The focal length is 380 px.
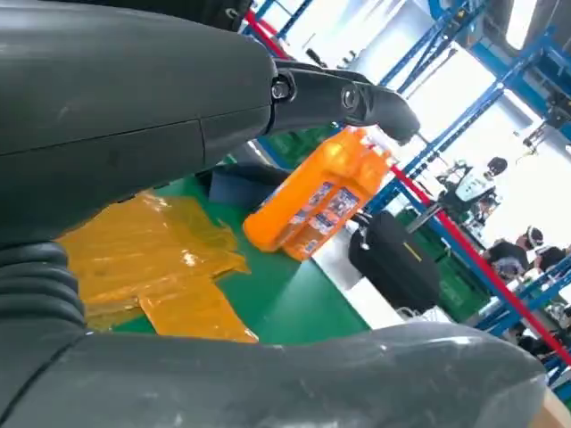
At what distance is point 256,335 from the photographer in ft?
1.707

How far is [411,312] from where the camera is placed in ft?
2.997

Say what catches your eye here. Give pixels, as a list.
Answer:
- yellow sheet (152, 254)

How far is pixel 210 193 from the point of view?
27.99 inches

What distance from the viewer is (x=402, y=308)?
0.904 m

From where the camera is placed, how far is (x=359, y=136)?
2.037ft
